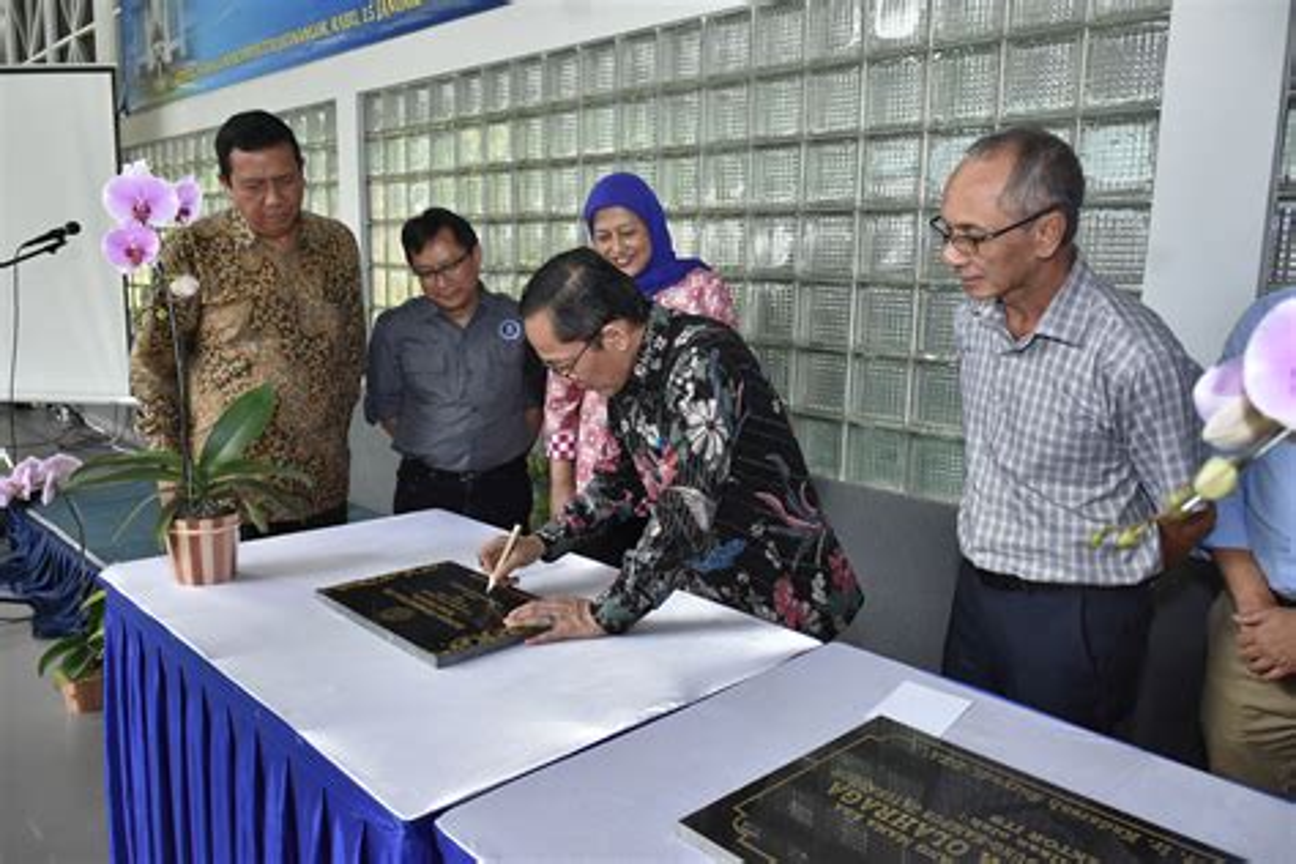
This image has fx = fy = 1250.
The longest visible dimension of the eyeglasses located at 980,236 is 0.18 metres.
The width across the man in batik shirt located at 263,321 works out to 0.46 metres.
In the depth comparison of the man in batik shirt located at 263,321 and the eyeglasses located at 980,236, the closer one is the eyeglasses.
The dark trousers located at 1051,643 lies at roughly 1.92 metres from the camera.
